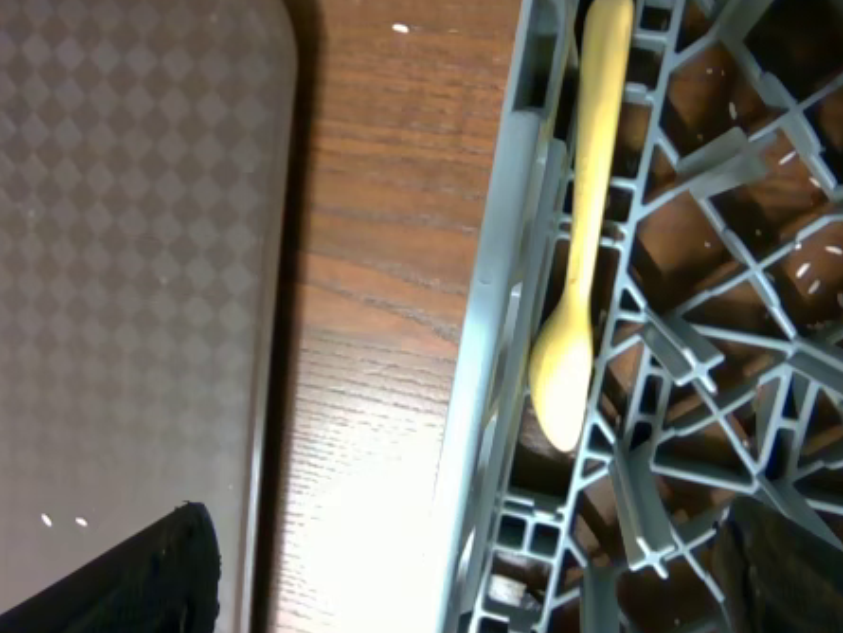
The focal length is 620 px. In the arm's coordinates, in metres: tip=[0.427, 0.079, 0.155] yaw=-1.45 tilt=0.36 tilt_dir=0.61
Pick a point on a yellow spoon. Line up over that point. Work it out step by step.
Yellow spoon: pixel (561, 359)
Where the gripper would land: (515, 401)
Error right in the picture ≈ 0.014 m
Error up in the picture ≈ 0.011 m
Picture right, in the arm's axes = (cos(yaw), sin(yaw)) = (cos(-1.45), sin(-1.45)) = (0.121, -0.993)
Picture up, in the arm's axes = (-sin(yaw), cos(yaw)) = (0.993, 0.121)
Move = error right × picture right + error up × picture up = 0.014 × (0.121, -0.993) + 0.011 × (0.993, 0.121) = (0.013, -0.013) m
New position = tip + move = (0.427, 0.079) + (0.013, -0.013) = (0.440, 0.066) m
Distance to move = √(0.013² + (-0.013)²) = 0.018 m
Lined up before moving (within 0.02 m)? 0.018 < 0.02, so yes
